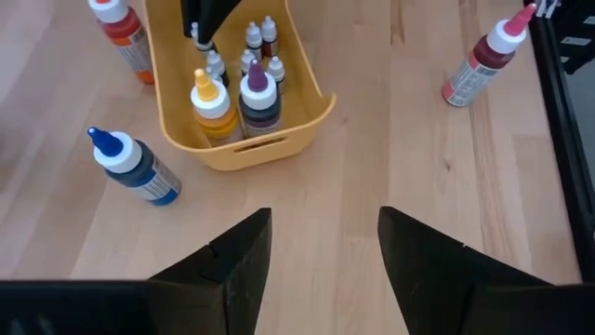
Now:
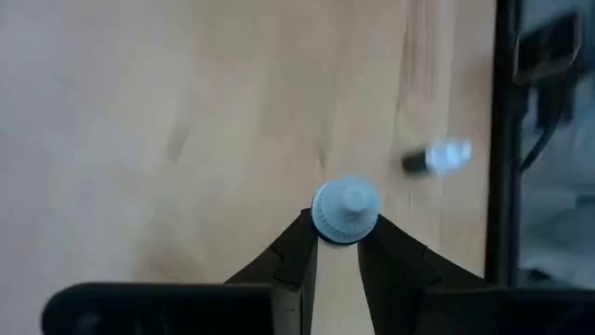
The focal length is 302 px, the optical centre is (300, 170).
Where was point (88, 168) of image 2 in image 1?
out of view
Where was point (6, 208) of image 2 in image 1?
out of view
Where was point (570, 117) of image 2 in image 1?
out of view
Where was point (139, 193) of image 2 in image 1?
out of view
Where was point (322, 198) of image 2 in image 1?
moved
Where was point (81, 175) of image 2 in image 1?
out of view
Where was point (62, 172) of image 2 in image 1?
out of view
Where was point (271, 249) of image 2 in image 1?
on the gripper
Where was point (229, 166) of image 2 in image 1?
out of view
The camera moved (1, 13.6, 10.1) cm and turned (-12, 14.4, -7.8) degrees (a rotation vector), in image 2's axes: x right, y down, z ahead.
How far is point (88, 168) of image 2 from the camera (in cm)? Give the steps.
Same point in image 1: out of view, so can't triangulate
Estimated depth ≈ 15.3 cm
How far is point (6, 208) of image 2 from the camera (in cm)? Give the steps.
Same point in image 1: out of view, so can't triangulate
Estimated depth ≈ 14.1 cm
